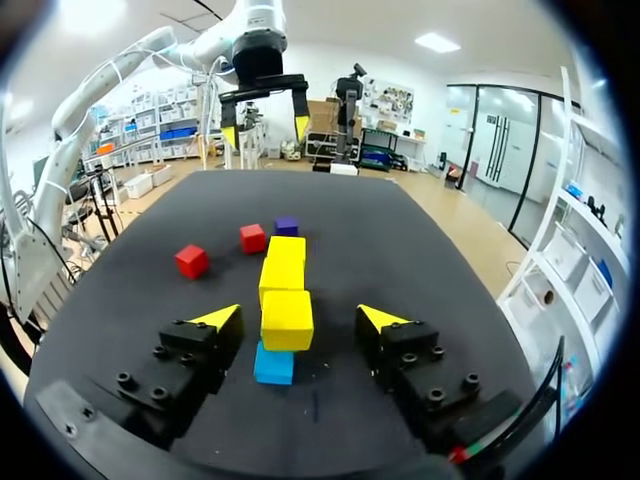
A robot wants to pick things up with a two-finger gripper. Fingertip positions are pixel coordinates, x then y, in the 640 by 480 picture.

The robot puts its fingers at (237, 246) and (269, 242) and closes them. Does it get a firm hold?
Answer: Yes

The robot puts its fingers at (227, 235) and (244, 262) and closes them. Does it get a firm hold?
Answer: No

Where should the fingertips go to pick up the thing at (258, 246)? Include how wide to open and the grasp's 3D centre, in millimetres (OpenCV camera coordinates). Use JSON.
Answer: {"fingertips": [[236, 248], [268, 239]], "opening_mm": 53, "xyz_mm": [-80, 15, 309]}

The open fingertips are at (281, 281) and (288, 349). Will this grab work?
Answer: No

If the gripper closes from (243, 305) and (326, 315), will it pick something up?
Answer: Yes

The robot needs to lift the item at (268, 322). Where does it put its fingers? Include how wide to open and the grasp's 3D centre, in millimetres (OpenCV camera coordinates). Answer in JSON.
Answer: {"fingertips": [[249, 299], [316, 299]], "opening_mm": 54, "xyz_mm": [-19, 53, 162]}

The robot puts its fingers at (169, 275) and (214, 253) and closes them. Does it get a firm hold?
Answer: Yes

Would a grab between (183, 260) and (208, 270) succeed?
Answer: Yes

